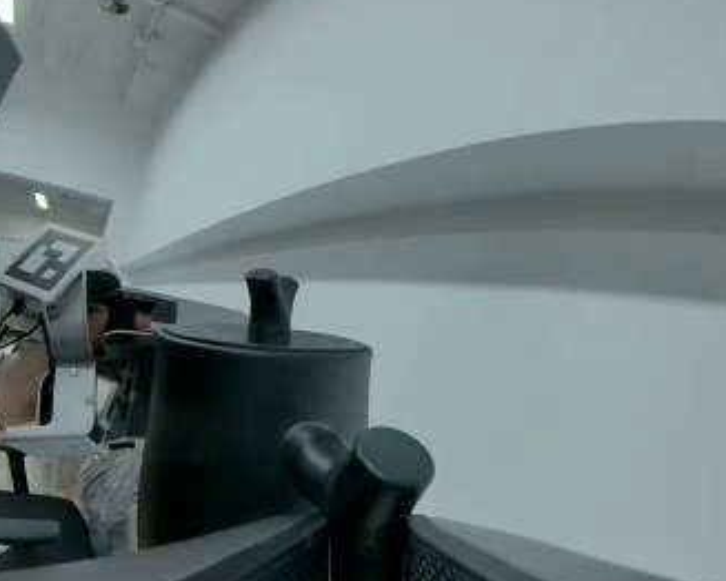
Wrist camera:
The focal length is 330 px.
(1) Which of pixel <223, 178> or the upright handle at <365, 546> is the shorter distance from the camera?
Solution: I'd say the upright handle at <365, 546>.
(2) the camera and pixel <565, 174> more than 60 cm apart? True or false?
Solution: false
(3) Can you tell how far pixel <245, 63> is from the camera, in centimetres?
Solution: About 141.9 cm.
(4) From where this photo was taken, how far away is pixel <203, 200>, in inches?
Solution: Maybe 49.8 in.
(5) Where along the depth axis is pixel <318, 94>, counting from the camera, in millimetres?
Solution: The camera is 813 mm from pixel <318, 94>.
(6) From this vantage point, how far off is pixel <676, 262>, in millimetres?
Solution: The depth is 370 mm.
